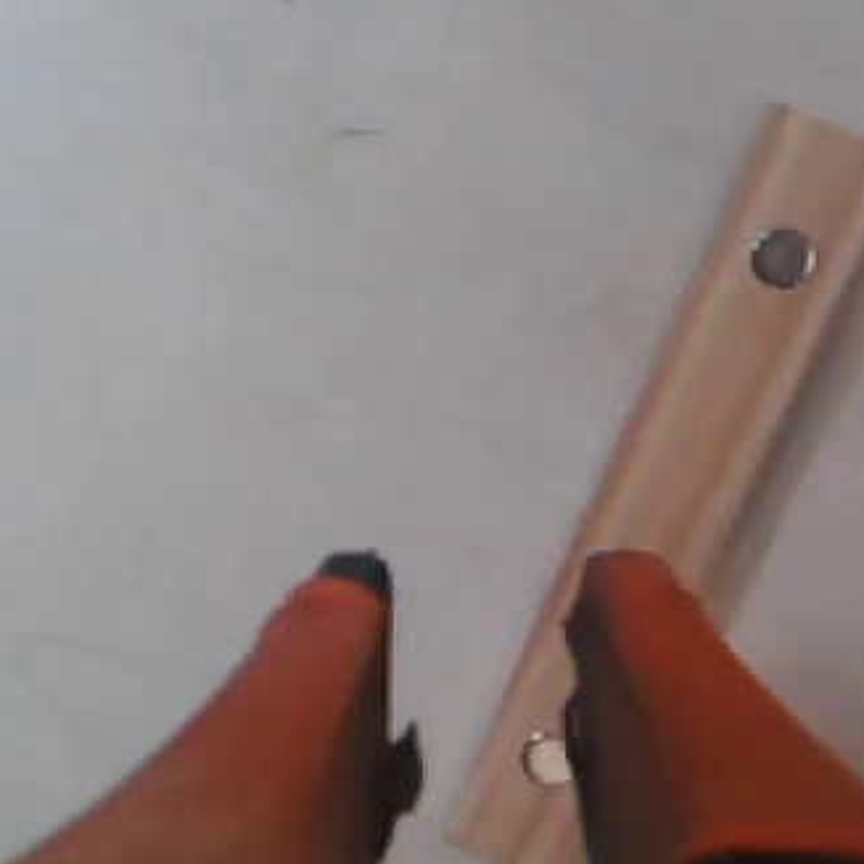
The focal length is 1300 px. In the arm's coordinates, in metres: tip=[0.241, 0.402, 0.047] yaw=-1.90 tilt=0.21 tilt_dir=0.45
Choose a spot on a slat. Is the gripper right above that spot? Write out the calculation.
Slat: at (709, 410)
Where the gripper would land: (550, 458)
Gap right in the picture ≈ 0.020 m
Gap up in the picture ≈ 0.009 m
Picture right, in the arm's axes = (cos(yaw), sin(yaw)) = (cos(-1.90), sin(-1.90)) = (-0.323, -0.946)
Picture up, in the arm's axes = (-sin(yaw), cos(yaw)) = (0.946, -0.323)
Move = gap right × picture right + gap up × picture up = 0.020 × (-0.323, -0.946) + 0.009 × (0.946, -0.323) = (0.002, -0.022) m
Goal = tip + move = (0.241, 0.402) + (0.002, -0.022) = (0.243, 0.380) m
Length of the move = √(0.002² + (-0.022)²) = 0.022 m
Lined up (within 0.02 m)? 0.022 ≥ 0.02, so no
